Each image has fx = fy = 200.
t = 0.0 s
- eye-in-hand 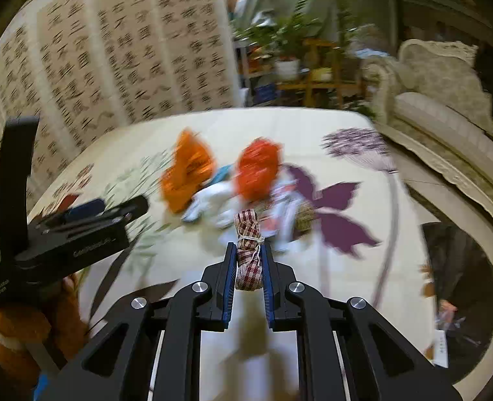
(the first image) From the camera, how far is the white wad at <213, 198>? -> Approx. 17.5cm.
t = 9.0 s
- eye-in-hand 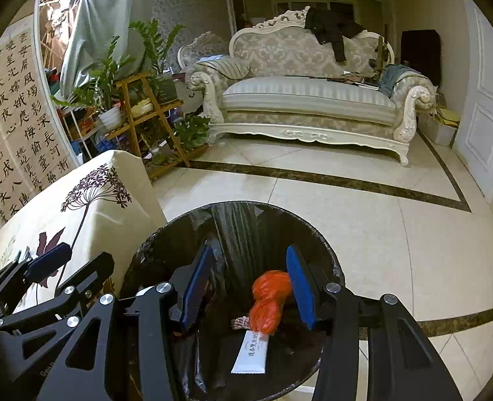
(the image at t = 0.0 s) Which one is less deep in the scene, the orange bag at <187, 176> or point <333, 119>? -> The orange bag at <187, 176>.
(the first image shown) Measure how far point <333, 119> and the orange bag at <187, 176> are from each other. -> Approx. 28.3cm.
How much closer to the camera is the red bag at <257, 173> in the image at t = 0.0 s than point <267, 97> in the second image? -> 104.7cm.
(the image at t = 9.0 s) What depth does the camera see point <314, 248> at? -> Approx. 22.7cm.
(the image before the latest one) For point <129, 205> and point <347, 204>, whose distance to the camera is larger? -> Point <347, 204>.
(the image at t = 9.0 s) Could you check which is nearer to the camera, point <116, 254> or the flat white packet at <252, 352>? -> The flat white packet at <252, 352>.
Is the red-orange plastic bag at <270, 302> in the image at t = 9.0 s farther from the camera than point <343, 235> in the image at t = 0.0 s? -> Yes.
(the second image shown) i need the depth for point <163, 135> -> Approx. 130.1cm.
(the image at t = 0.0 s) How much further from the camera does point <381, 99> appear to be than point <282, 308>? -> Approx. 101.8cm.
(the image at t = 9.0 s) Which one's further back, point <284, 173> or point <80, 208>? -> Point <284, 173>.
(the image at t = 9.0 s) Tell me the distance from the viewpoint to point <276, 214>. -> Approx. 27.1cm.
